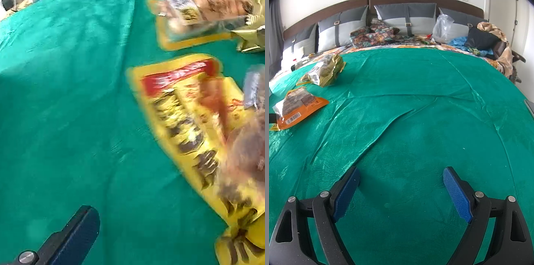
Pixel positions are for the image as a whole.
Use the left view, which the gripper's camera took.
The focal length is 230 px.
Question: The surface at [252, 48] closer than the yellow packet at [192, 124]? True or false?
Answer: False.

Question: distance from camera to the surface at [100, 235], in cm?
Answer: About 11.8 cm.

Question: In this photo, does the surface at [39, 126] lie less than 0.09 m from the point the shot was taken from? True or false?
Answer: False.

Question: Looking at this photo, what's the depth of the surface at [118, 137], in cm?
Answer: About 14.6 cm.

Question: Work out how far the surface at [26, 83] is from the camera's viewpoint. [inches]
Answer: About 8.5 in.

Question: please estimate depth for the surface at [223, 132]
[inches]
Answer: About 4.3 in.

